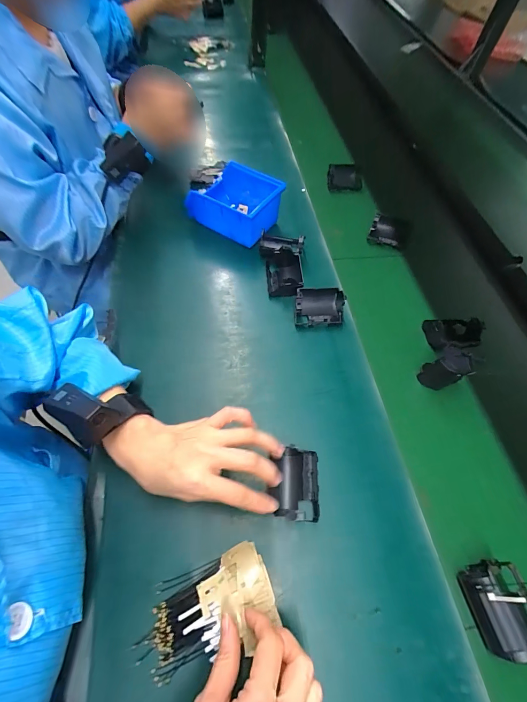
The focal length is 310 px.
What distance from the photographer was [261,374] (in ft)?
1.384

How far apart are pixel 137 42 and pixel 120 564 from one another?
1.378 metres

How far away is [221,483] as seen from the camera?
268mm

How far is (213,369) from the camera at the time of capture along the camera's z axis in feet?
1.377

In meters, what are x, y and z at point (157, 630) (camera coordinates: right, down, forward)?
(-0.096, 0.254, 0.285)

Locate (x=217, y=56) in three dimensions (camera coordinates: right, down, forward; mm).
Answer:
(-145, -926, 986)

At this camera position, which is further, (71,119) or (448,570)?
(71,119)

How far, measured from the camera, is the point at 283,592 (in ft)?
1.009

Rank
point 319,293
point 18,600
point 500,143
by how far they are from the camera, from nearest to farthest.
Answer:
1. point 18,600
2. point 319,293
3. point 500,143

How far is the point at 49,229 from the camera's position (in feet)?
1.541

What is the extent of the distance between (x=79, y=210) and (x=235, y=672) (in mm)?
577

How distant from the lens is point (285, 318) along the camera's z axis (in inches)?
18.59

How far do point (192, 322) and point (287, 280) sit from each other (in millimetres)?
153

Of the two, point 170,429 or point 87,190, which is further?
point 87,190

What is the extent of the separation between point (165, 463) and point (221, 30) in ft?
4.968

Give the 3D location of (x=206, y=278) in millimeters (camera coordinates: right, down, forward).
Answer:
(-92, -118, 508)

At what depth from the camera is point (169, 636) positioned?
0.928 ft

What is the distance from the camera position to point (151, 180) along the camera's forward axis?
634mm

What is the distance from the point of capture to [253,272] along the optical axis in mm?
514

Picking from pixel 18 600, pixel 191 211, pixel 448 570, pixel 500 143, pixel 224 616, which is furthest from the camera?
pixel 500 143

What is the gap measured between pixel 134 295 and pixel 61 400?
9.85 inches

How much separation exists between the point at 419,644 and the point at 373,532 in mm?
93

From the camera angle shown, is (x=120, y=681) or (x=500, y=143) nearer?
(x=120, y=681)
